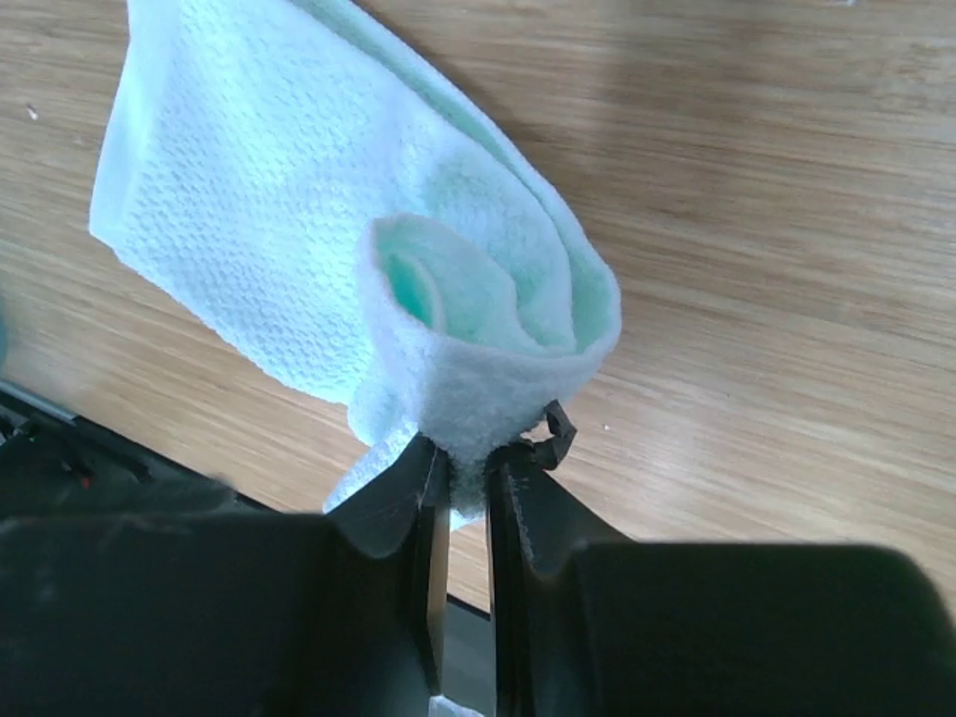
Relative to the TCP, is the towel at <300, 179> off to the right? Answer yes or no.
No.
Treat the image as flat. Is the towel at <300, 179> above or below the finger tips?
Above.
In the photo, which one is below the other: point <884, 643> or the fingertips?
Point <884, 643>.
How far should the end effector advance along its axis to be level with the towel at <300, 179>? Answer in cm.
6.8 centimeters.
